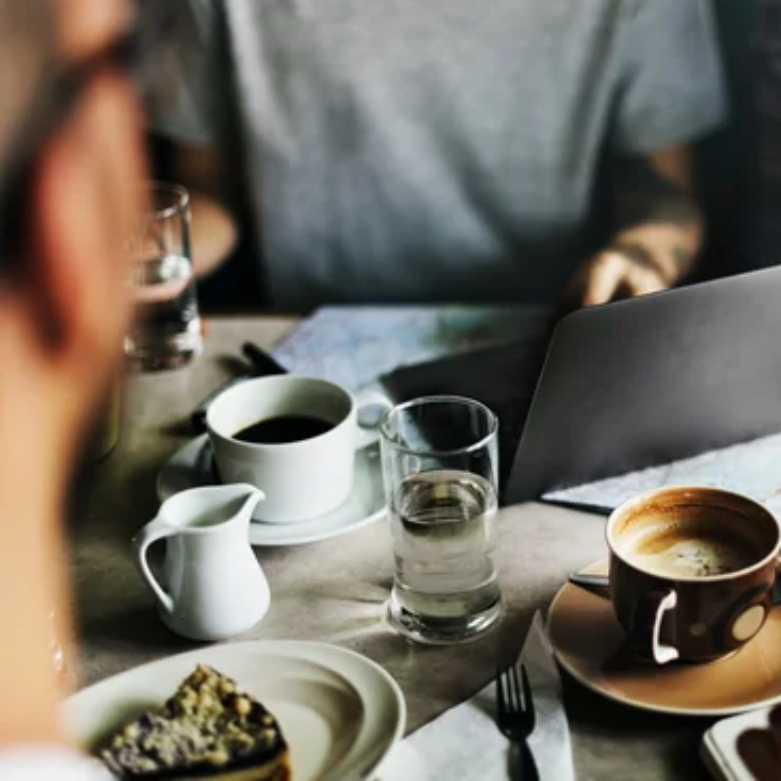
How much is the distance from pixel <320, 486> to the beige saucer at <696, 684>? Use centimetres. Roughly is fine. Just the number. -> 27
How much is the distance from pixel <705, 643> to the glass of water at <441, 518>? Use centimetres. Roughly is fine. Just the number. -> 17
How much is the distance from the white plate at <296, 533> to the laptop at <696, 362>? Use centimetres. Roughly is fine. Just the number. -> 25
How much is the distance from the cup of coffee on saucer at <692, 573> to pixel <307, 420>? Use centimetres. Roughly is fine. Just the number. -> 28
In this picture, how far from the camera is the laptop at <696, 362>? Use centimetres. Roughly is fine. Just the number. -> 122
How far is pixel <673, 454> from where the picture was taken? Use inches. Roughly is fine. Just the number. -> 50
